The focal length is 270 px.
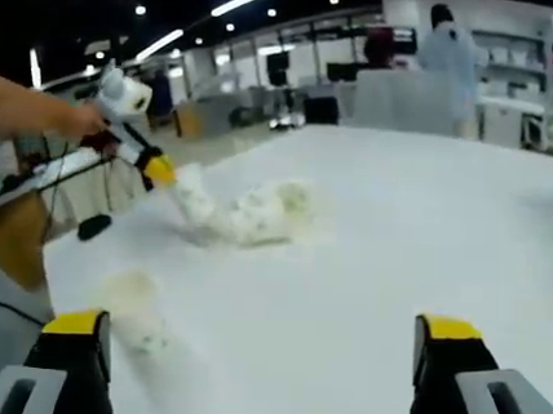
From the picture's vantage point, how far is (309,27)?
4770mm

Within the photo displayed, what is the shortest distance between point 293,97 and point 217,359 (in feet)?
18.06

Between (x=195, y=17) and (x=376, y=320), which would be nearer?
(x=376, y=320)

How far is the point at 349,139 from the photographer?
0.96 metres

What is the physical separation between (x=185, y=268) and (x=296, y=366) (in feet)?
0.78

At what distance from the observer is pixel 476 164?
62.1 cm

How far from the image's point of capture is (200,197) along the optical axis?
0.41m

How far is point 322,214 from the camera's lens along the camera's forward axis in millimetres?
500

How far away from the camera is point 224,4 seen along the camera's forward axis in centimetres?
380.5

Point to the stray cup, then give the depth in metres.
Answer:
[132,308], 0.204 metres

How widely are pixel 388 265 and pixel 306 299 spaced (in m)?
0.12

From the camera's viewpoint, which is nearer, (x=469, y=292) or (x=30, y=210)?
(x=469, y=292)

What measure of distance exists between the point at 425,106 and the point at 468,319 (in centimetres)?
95.3

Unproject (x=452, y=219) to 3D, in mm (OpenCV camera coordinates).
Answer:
(315, 26, 415)

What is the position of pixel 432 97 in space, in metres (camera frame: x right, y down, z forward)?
(0.631, -0.428, 0.903)

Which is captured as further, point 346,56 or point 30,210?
point 346,56

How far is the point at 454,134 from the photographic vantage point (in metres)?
0.89

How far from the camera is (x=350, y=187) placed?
1.938 feet
